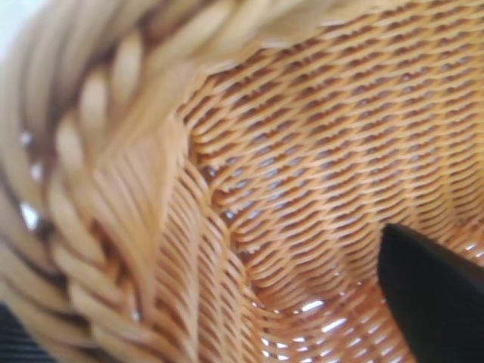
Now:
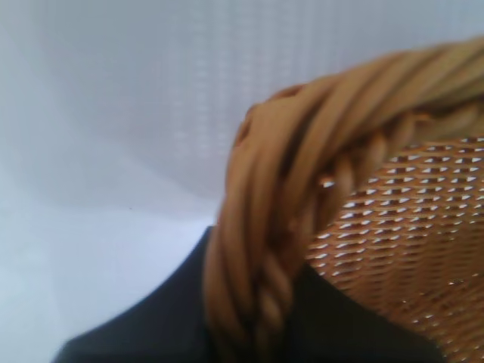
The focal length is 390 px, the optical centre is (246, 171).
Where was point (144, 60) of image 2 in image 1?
out of view
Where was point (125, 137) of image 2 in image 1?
out of view
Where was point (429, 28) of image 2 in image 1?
out of view
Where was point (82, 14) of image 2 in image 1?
out of view
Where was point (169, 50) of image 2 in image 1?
out of view
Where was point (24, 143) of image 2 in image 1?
out of view
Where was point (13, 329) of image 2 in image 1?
out of view
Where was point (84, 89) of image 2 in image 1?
out of view
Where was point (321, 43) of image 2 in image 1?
out of view
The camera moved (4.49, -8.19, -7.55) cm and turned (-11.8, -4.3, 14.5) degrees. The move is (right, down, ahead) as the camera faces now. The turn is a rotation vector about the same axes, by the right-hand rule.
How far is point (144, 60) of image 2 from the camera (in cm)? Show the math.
Match in image 1: out of view, so can't triangulate
Estimated depth: about 18.3 cm
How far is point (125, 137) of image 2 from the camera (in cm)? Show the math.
Match in image 1: out of view, so can't triangulate
Estimated depth: about 19.4 cm
